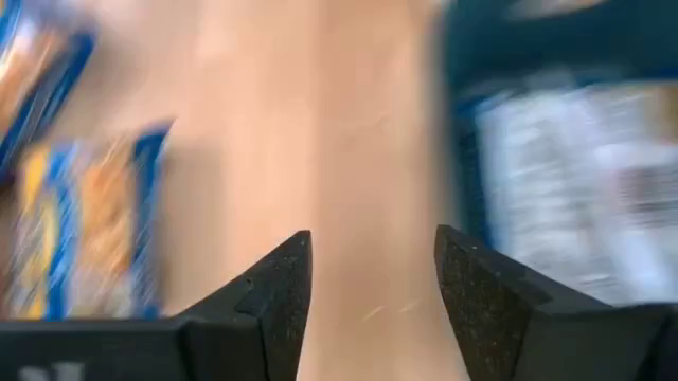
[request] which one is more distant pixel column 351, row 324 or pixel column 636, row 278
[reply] pixel column 351, row 324
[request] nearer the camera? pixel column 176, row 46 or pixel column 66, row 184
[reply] pixel column 66, row 184
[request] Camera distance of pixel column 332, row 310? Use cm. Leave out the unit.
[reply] 21.5
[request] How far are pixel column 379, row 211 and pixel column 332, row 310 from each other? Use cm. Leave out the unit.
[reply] 7.0
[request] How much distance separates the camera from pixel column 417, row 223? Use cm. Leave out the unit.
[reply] 21.8
